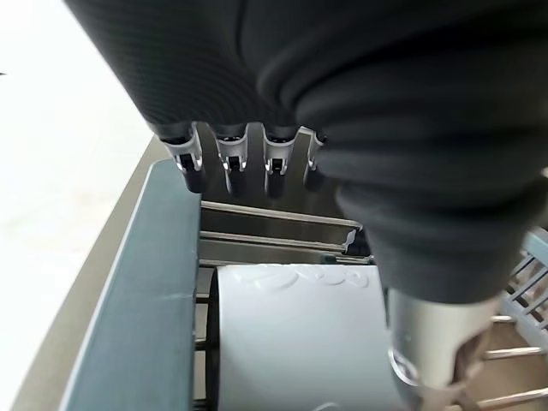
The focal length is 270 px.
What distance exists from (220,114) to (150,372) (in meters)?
0.07

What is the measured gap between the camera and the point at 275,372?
3.39 inches

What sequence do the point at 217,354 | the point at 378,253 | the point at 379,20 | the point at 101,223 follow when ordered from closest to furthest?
the point at 379,20 → the point at 378,253 → the point at 217,354 → the point at 101,223

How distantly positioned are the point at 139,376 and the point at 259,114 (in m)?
0.08

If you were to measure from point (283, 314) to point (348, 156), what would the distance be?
60mm

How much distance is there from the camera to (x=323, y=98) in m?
0.06

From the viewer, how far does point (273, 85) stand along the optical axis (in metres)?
0.06

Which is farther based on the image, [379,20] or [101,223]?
[101,223]

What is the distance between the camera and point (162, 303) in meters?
0.08

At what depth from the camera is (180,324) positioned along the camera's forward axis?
3.18 inches

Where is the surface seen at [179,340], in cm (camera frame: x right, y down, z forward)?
(-2.9, 3.5, 7.8)

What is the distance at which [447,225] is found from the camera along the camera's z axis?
0.178 feet

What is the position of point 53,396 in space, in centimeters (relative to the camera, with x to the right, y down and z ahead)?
(-6.0, 4.7, 7.0)

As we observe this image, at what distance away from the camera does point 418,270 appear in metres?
0.06

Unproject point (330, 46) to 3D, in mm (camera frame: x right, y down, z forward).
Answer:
(10, -33, 50)

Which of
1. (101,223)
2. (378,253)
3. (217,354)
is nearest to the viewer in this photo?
(378,253)

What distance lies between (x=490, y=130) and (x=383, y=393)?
8.2 centimetres

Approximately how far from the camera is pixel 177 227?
10.7 centimetres

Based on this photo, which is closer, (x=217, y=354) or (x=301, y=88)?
(x=301, y=88)

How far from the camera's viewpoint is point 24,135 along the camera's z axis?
0.516ft

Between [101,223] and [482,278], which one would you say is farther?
[101,223]

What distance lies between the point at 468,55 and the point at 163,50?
6.0 centimetres

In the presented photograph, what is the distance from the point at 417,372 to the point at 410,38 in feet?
0.27
